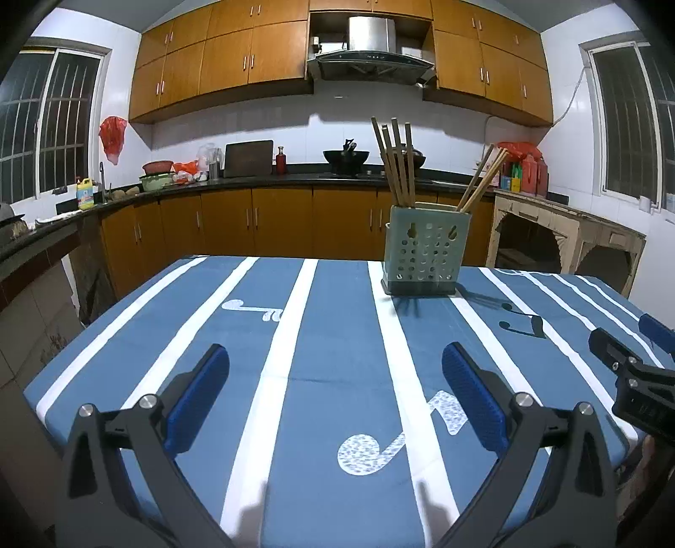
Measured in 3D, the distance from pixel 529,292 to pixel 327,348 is 0.443 meters.
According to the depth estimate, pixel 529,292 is 0.434 meters from the camera.
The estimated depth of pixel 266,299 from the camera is 0.394 meters.
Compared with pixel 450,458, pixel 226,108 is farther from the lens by 1.608 meters.
